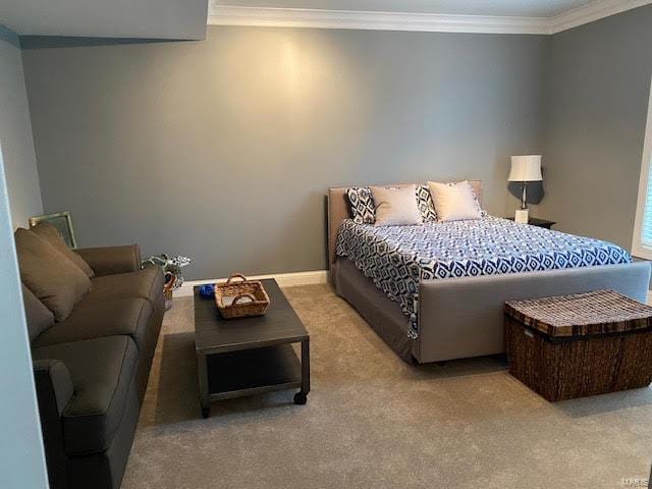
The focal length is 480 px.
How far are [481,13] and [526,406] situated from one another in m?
3.59

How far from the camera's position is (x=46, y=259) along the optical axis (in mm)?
2670

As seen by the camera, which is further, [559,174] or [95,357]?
[559,174]

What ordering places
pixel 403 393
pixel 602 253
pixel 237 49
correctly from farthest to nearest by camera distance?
pixel 237 49, pixel 602 253, pixel 403 393

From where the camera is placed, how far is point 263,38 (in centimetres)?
420

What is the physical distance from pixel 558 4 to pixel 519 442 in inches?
151

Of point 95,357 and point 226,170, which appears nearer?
point 95,357

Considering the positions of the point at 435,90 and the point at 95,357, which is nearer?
the point at 95,357

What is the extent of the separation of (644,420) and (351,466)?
1.49m

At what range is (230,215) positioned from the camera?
4.41 metres

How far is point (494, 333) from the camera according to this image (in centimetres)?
288

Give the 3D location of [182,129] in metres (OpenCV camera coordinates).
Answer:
(-1.25, -1.00, 4.18)

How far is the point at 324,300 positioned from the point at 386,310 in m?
1.09

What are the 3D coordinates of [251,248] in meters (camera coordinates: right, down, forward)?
(-0.70, 0.03, 4.51)

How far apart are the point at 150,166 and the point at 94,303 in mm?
1744

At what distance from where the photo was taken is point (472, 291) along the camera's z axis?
9.12 feet

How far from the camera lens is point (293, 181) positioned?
450cm

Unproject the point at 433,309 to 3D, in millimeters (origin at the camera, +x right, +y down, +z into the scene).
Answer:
(614, 370, 2738)

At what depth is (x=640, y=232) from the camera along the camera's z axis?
397 cm

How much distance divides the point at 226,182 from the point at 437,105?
219 centimetres

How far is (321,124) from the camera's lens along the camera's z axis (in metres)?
4.46

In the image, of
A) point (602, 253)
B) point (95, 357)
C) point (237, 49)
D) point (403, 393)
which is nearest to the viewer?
point (95, 357)

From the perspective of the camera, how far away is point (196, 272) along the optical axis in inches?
174
